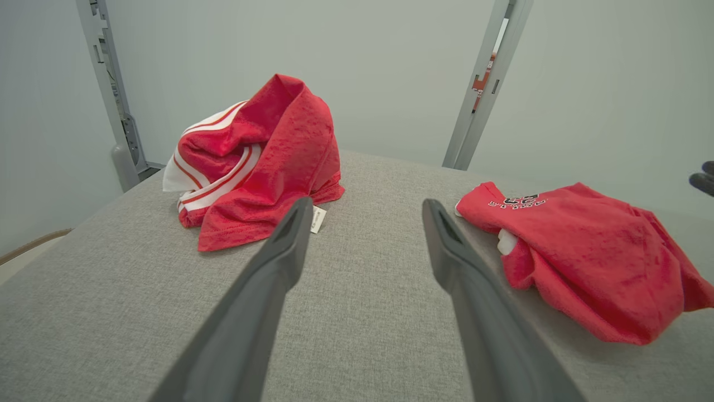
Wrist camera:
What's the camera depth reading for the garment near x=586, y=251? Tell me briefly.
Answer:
Roughly 20.7 cm from the viewpoint.
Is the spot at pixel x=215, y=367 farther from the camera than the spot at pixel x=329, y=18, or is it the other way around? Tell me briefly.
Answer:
The spot at pixel x=329, y=18, by depth.
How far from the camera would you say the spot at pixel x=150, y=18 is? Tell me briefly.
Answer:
66.1 cm, roughly.
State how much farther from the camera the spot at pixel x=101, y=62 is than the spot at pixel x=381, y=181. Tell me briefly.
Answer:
Looks like 14.4 cm.
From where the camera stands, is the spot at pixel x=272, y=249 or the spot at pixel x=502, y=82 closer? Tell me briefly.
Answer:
Should be the spot at pixel x=272, y=249.
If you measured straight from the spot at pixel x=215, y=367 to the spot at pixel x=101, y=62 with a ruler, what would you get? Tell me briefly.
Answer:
approx 76.0 cm
